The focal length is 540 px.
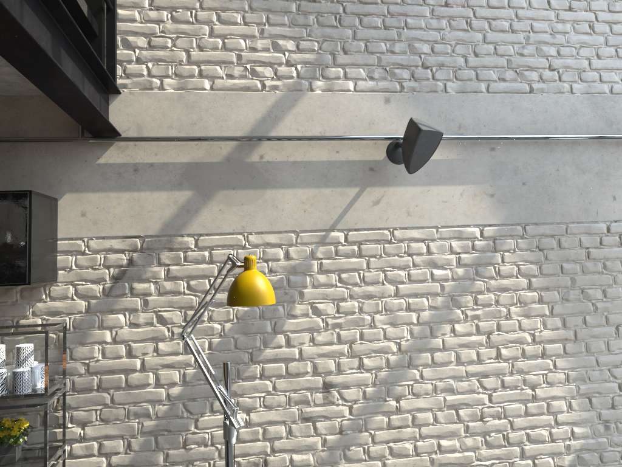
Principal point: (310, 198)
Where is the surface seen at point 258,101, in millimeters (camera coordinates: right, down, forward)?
(-293, -541, 2992)

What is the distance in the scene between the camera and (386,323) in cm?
298

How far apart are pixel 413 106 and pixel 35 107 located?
2061 millimetres

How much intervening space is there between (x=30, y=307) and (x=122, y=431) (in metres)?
0.78

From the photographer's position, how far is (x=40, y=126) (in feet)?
9.19

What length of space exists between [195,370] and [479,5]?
2.67m

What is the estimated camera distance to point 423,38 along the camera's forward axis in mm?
3184

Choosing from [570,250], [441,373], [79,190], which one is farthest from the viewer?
[570,250]

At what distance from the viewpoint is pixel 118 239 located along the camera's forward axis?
281 cm

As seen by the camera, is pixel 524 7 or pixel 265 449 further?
pixel 524 7

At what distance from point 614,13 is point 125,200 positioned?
3198 mm

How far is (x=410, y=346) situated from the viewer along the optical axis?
298cm

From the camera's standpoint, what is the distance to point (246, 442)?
111 inches

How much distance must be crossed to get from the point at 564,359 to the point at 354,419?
1282 mm

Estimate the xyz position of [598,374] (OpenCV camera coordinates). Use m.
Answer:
(1.68, 1.03, 3.14)

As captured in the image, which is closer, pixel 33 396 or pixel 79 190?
pixel 33 396

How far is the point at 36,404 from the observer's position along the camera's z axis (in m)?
2.39

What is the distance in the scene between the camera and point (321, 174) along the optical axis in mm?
3005

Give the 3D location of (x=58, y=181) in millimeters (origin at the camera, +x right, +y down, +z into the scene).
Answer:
(-1312, -88, 2787)

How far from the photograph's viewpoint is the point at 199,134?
2924 mm

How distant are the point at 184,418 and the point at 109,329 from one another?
597 millimetres

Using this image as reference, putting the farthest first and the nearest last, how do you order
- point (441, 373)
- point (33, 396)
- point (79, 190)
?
point (441, 373)
point (79, 190)
point (33, 396)

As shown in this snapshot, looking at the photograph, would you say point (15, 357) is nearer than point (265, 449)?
Yes
